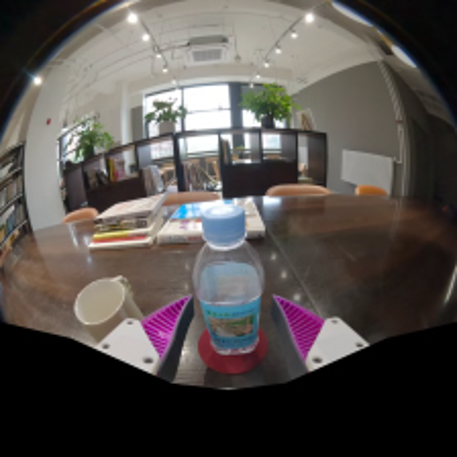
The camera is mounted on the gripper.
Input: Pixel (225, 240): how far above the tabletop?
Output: 16.1 cm
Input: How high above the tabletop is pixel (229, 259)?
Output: 14.6 cm
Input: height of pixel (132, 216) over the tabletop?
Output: 6.6 cm
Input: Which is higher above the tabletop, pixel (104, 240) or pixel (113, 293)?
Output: pixel (113, 293)
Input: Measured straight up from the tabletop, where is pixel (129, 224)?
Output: 5.2 cm
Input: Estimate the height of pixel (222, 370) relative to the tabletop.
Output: 0.0 cm
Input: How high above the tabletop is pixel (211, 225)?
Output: 17.1 cm
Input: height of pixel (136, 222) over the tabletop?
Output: 5.4 cm
